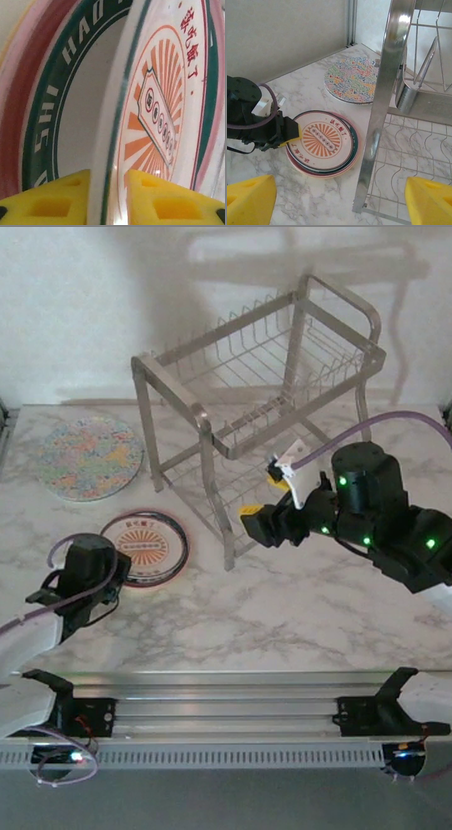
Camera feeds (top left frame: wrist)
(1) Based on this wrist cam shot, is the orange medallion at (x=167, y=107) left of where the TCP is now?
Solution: Nope.
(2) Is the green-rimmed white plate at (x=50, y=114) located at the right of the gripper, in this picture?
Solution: Nope.
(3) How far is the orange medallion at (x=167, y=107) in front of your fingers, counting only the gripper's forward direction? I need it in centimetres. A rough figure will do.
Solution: 6 centimetres more.
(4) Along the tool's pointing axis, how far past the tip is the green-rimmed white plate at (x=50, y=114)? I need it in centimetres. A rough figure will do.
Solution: Looks like 3 centimetres.
